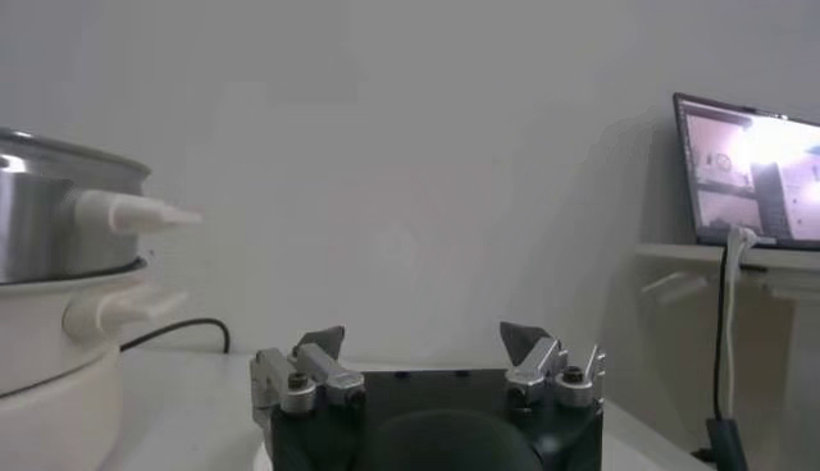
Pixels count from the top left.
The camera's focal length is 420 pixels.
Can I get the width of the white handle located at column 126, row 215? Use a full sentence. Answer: The white handle located at column 126, row 215 is roughly 0.024 m across.
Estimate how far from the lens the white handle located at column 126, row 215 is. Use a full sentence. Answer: The white handle located at column 126, row 215 has a depth from the camera of 0.244 m.
